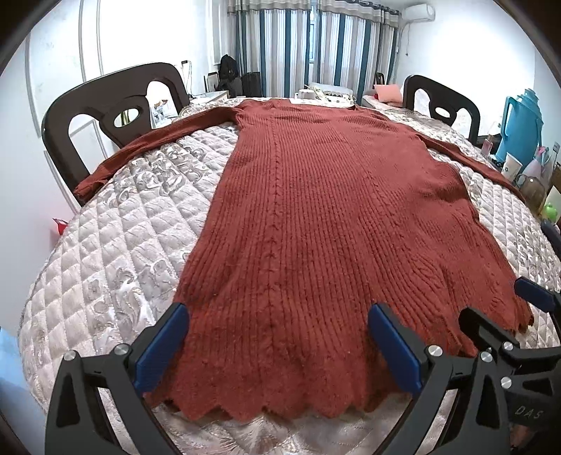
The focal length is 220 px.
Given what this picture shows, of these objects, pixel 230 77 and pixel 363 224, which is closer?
pixel 363 224

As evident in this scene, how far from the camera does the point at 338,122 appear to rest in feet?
1.154

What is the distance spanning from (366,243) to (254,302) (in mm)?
95

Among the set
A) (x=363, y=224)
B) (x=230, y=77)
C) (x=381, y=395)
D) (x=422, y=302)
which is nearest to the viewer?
(x=381, y=395)

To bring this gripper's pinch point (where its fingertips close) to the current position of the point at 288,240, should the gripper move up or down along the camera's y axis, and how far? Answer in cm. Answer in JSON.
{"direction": "up", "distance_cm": 3.4}

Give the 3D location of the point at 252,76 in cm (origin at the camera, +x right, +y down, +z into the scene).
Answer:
(-40.2, -263.4, 272.9)

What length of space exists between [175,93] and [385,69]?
14.522 ft

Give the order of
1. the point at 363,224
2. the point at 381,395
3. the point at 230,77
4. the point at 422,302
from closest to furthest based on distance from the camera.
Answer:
the point at 381,395 → the point at 422,302 → the point at 363,224 → the point at 230,77

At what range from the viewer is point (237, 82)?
8.755ft

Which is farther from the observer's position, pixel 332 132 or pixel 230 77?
pixel 230 77

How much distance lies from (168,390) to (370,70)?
4778 mm

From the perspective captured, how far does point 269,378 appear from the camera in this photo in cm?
9.6

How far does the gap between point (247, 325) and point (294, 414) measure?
0.190 ft

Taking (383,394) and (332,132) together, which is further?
(332,132)

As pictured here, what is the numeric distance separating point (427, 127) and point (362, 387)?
70.7 centimetres

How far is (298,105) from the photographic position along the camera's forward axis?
43.8 centimetres

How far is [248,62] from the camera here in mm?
2741

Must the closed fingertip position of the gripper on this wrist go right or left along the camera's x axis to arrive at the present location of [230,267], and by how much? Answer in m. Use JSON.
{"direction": "left", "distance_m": 0.031}

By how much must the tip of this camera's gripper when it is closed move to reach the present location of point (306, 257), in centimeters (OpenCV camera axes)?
(2.1, -2.2, 1.9)

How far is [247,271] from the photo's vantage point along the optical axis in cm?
14.1

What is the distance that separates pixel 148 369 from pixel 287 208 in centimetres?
15.6

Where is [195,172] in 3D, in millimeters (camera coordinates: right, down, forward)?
(-102, -84, 245)

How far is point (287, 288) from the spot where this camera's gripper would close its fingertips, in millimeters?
9

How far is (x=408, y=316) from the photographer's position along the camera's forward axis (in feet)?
0.358

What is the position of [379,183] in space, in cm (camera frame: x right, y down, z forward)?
(11.2, -6.2, 21.3)

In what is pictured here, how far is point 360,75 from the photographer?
3043 millimetres

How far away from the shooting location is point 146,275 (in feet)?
0.479
